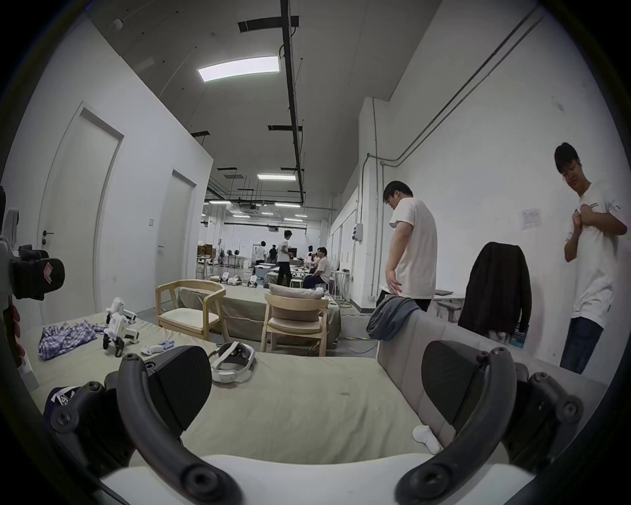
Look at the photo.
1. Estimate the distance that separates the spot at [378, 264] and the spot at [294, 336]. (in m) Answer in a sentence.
The distance from the spot at [378, 264] to the spot at [294, 336] is 2.379 metres.
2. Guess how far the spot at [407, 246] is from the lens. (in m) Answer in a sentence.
The spot at [407, 246] has a depth from the camera of 1.169 metres.
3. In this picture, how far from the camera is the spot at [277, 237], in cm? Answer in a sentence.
From where the picture was taken, the spot at [277, 237] is about 729.5 centimetres away.
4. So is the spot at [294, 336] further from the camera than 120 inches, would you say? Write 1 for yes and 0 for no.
0
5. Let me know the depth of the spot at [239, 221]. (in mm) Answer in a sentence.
The camera sees the spot at [239, 221] at a depth of 7450 millimetres.
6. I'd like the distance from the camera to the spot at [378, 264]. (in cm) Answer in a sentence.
In camera coordinates, the spot at [378, 264] has a depth of 365.0 centimetres.
